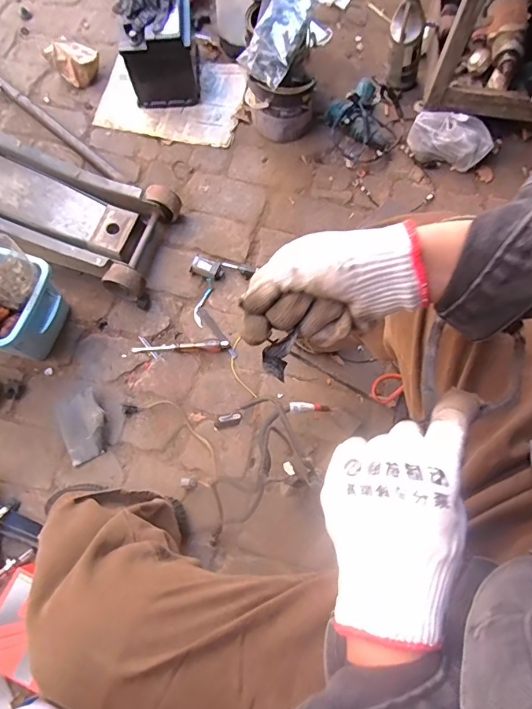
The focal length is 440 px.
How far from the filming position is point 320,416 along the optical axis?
3.039 ft

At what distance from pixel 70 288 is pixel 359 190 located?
0.719 metres

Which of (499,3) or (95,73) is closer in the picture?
(499,3)

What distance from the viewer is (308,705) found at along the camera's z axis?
0.905 ft

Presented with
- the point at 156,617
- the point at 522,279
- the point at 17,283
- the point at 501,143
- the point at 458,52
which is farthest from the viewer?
the point at 501,143

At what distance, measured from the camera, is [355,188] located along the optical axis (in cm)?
106.8

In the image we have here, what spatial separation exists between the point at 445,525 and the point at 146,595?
28.9 cm

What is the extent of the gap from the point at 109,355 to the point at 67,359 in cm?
9.2

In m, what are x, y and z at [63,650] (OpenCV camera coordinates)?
(-0.175, 0.256, 0.382)

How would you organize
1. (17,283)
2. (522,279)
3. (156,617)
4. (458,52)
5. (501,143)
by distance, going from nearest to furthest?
1. (522,279)
2. (156,617)
3. (17,283)
4. (458,52)
5. (501,143)

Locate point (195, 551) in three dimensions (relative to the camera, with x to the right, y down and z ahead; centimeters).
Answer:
(-13.8, 38.3, 85.8)

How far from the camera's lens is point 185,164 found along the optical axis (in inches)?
43.10

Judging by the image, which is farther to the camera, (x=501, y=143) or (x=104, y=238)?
(x=501, y=143)

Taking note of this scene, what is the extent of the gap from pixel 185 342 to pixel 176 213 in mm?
301

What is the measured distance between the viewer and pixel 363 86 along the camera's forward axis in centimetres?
109.1

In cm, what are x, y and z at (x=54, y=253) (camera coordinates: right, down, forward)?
(-45.5, -21.8, 95.0)

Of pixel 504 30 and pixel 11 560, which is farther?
pixel 504 30

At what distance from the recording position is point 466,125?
1.008 meters

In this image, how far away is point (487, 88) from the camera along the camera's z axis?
38.58 inches

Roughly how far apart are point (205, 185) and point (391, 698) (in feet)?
3.442

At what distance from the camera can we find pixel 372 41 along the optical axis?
1207mm

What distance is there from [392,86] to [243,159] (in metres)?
0.433

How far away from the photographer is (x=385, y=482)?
273 mm
